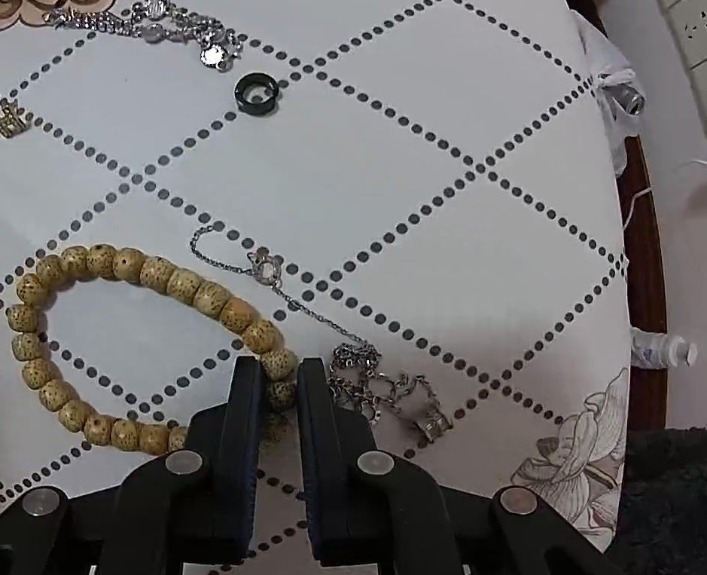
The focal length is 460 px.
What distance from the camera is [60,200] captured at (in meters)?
0.120

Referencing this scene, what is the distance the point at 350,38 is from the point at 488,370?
115mm

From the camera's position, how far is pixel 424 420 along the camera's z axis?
0.447ft

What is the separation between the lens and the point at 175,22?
126 mm

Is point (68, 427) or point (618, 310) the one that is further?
point (618, 310)

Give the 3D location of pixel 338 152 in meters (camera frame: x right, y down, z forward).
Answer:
(-0.004, -0.040, 0.135)

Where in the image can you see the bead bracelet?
(132, 345)

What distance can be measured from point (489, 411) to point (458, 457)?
0.056ft

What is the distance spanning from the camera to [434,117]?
0.460 feet

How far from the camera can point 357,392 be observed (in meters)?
0.133

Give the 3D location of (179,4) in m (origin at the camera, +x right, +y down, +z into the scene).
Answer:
(-0.056, -0.096, 0.128)

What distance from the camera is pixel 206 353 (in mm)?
126

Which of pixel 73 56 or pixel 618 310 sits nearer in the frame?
pixel 73 56

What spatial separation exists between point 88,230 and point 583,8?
0.793 m

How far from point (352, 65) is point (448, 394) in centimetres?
10.6

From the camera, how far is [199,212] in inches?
5.01

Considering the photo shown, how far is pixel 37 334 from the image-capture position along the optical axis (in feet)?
0.384

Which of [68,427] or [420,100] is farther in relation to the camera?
[420,100]
